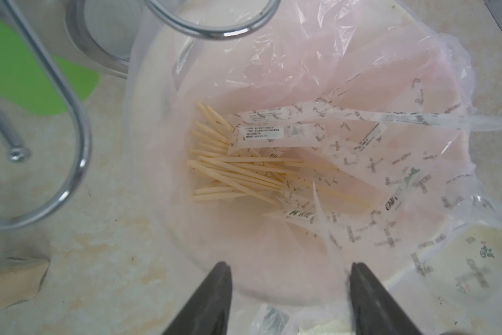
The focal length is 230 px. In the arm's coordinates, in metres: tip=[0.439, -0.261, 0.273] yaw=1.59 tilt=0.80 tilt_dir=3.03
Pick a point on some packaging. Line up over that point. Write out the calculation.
Packaging: at (344, 88)
Going straight down, the gripper lands at: (260, 236)
Offset right in the image: about 0.059 m
Offset up in the image: about 0.116 m
Image right, in the arm's axes = (cos(yaw), sin(yaw)) = (cos(1.59), sin(1.59)) = (-0.019, 1.000)
Image up, in the arm's axes = (-sin(yaw), cos(yaw)) = (-1.000, -0.019)
Move = offset right * image right + offset up * image up = 0.059 * (-0.019, 1.000) + 0.116 * (-1.000, -0.019) = (-0.117, 0.057) m
New position = tip + move = (0.439, -0.261) + (-0.117, 0.057) = (0.322, -0.204) m
Length of the move = sqrt((-0.117)^2 + 0.057^2) = 0.130 m
Lined up before moving (within 0.02 m)? 0.130 >= 0.02, so no
